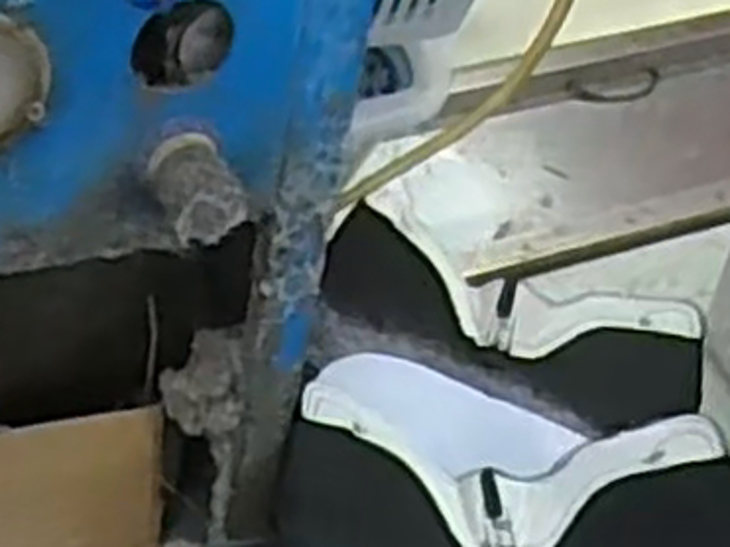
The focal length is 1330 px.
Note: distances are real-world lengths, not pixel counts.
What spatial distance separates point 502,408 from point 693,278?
21.5 centimetres

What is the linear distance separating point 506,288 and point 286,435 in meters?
0.238

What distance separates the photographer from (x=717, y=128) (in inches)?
43.51

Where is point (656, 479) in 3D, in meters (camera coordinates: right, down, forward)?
(0.150, 0.109, 0.732)

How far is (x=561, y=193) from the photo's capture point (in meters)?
1.011

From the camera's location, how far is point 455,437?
29.92 inches

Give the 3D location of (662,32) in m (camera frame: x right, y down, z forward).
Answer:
(0.232, -0.192, 1.131)

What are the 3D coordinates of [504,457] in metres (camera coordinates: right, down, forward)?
(0.075, 0.103, 0.759)

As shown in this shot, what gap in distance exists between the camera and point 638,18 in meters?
1.142

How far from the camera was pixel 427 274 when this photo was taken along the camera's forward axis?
2.850 feet

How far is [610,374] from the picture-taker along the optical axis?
2.744ft

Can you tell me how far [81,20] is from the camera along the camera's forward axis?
464 millimetres

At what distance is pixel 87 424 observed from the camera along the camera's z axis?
71.2cm

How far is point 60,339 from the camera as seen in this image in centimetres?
69.2

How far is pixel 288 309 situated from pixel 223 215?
4.96 inches

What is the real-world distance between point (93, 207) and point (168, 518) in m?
0.313
